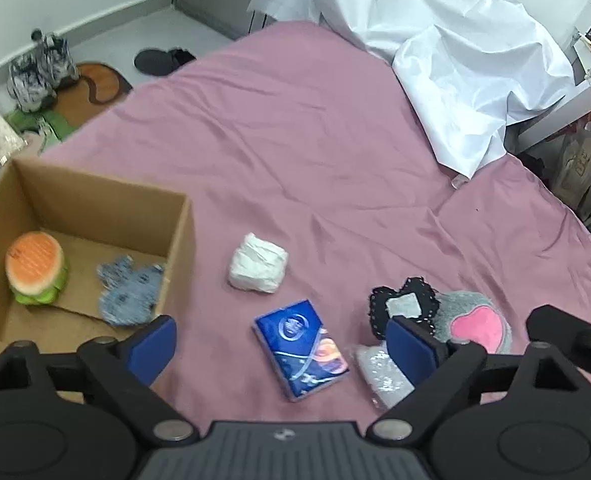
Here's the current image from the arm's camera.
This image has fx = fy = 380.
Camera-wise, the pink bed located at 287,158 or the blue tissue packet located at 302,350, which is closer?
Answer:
blue tissue packet
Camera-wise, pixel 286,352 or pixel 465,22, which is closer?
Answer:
pixel 286,352
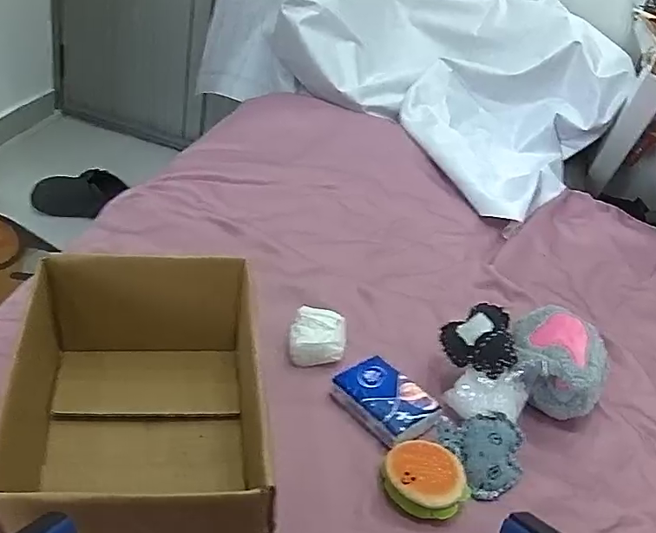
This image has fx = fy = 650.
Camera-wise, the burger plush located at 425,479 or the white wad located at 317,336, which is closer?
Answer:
burger plush
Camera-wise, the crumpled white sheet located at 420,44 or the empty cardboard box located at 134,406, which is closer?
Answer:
empty cardboard box
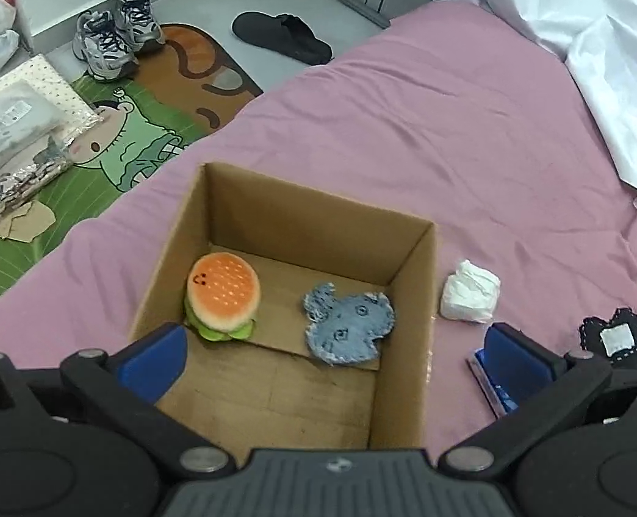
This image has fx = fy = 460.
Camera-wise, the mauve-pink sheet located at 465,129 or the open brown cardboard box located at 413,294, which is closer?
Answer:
open brown cardboard box
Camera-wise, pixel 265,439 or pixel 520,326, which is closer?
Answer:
pixel 265,439
